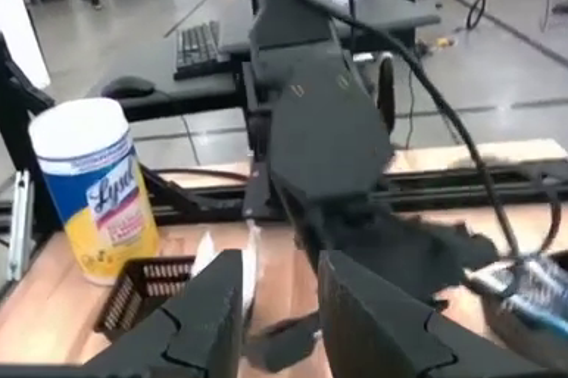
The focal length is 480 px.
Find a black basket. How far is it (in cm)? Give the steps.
Position in the image: (152, 281)
Endpoints: (97, 319), (181, 256)
Apparent size = √((181 − 97)² + (319 − 256)²) = 105 px
Real size ≈ 11.3 cm
Distance = focal length × real size ÷ apparent size = 480 × 11.3 ÷ 105 = 51.7 cm
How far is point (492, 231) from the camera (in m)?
0.574
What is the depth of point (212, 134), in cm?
287.8
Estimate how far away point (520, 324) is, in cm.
40.8
